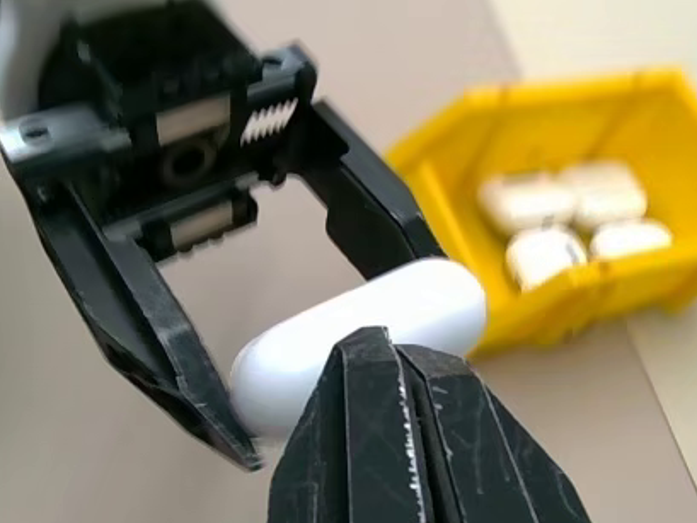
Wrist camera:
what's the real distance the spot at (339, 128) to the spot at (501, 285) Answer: Roughly 213 mm.
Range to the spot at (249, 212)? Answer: Roughly 189 mm.
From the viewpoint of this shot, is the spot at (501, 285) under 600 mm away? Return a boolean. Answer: True
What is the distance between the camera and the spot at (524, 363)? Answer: Roughly 354 mm.
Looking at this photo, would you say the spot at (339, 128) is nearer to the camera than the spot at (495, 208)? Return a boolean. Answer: True
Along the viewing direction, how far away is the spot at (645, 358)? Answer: Roughly 376 mm.
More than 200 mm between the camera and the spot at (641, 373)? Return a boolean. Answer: True
